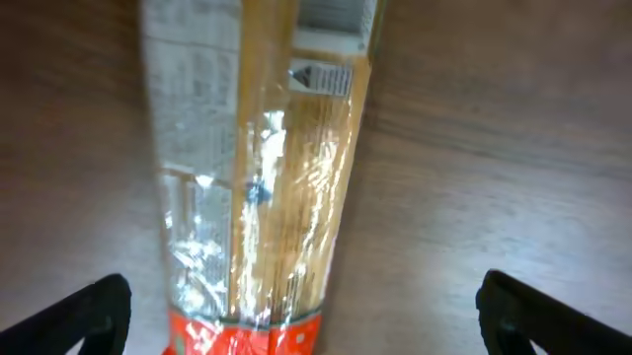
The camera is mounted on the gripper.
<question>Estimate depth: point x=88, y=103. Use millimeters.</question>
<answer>147 mm</answer>
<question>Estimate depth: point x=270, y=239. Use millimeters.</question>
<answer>141 mm</answer>
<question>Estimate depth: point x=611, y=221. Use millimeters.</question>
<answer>168 mm</answer>
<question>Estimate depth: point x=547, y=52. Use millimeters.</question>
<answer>133 mm</answer>
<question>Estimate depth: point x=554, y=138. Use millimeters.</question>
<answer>149 mm</answer>
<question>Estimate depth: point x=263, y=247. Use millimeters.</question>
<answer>143 mm</answer>
